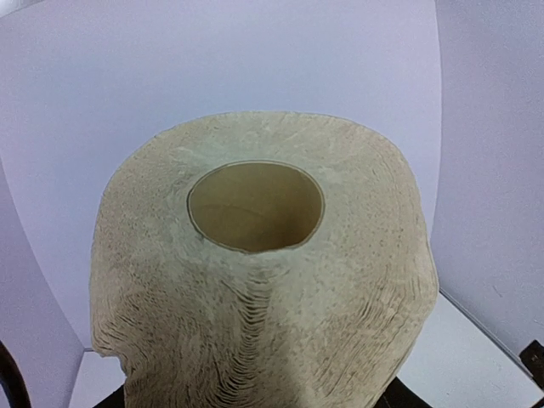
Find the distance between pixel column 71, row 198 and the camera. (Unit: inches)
about 22.7 in
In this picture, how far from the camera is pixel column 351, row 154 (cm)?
about 9.5 cm
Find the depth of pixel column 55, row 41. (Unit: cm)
about 45.6 cm
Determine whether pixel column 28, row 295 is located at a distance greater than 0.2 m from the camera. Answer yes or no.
yes
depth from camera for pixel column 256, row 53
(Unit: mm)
about 561 mm
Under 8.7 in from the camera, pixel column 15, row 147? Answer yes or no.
no
